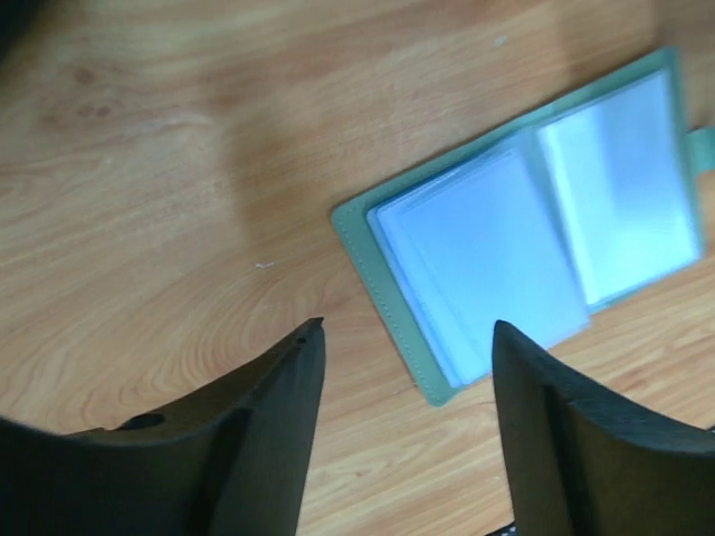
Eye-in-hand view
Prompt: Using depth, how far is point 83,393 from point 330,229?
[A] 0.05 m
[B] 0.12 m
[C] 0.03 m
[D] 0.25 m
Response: B

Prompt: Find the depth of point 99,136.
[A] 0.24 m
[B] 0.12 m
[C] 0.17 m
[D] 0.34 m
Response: C

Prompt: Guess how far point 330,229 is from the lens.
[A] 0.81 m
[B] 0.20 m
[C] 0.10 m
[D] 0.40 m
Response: B

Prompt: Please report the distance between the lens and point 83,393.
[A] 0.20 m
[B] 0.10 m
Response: A

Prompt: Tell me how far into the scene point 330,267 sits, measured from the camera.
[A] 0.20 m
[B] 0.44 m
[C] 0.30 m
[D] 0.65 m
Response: A

